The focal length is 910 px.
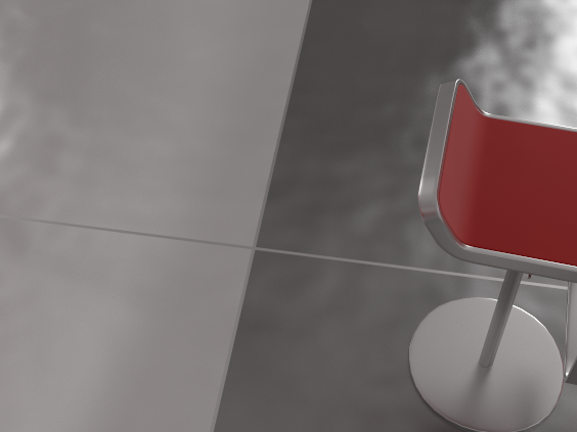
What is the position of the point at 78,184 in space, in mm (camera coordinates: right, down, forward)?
(-671, -102, 2899)

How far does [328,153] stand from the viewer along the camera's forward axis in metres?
2.98

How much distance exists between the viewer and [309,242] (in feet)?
9.02

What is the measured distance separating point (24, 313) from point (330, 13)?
1619 millimetres

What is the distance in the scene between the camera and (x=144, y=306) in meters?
2.61

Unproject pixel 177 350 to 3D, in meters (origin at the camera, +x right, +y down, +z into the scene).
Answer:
(-0.31, 0.37, 2.52)

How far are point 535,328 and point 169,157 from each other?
1.27m

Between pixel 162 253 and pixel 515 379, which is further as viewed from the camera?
pixel 162 253

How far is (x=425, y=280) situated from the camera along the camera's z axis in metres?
2.66

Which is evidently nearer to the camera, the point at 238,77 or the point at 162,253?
the point at 162,253

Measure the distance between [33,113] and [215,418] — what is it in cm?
132

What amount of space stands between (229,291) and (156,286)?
22 cm

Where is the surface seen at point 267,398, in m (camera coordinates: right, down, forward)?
(-0.06, 0.49, 2.43)

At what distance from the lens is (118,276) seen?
8.78ft

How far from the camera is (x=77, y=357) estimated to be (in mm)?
2507

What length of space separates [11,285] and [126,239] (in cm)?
36

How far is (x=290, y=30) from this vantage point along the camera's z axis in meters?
3.37

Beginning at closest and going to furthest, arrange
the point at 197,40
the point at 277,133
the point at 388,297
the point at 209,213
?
the point at 388,297 < the point at 209,213 < the point at 277,133 < the point at 197,40

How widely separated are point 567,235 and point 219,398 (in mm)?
1055

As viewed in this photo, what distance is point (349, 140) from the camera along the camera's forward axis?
3016 millimetres

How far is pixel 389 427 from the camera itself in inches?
93.6

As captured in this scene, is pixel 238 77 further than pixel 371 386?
Yes

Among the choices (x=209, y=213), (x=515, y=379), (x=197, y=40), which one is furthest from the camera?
(x=197, y=40)
